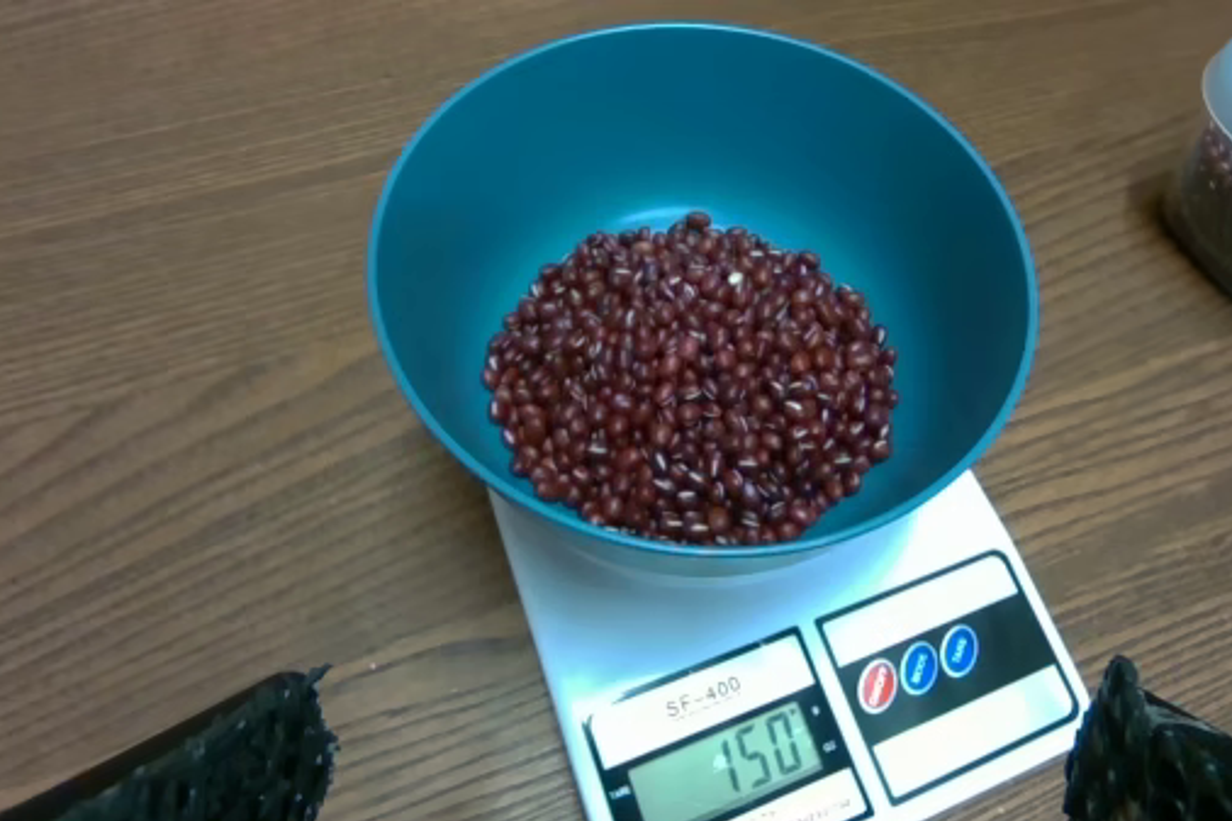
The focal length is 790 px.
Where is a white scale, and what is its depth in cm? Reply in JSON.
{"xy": [802, 702], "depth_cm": 23.0}
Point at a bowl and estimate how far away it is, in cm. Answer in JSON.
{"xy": [641, 123], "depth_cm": 25.2}
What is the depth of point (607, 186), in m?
0.264
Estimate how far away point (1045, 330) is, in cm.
32.9
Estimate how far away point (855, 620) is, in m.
0.241
